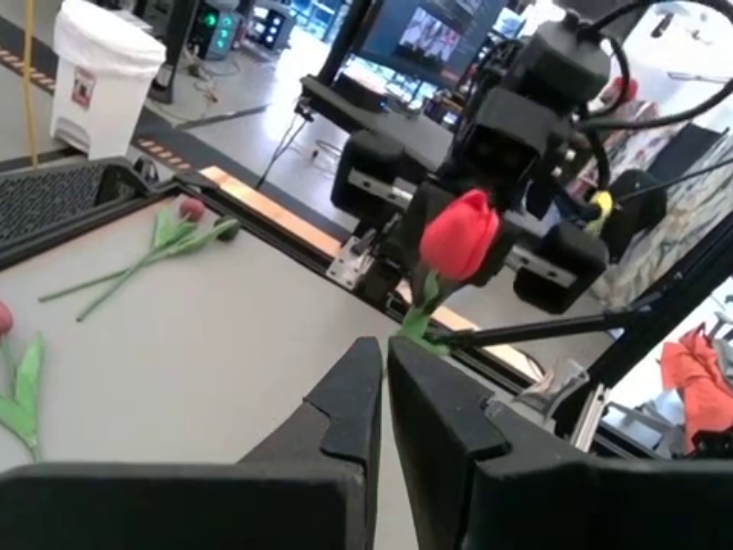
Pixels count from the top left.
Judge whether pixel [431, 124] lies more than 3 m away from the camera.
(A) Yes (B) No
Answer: B
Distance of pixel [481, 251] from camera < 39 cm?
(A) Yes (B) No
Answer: A
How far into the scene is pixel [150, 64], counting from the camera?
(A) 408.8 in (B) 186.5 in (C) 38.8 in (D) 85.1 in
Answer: D
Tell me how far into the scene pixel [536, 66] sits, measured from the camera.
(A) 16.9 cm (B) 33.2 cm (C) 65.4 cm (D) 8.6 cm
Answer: B
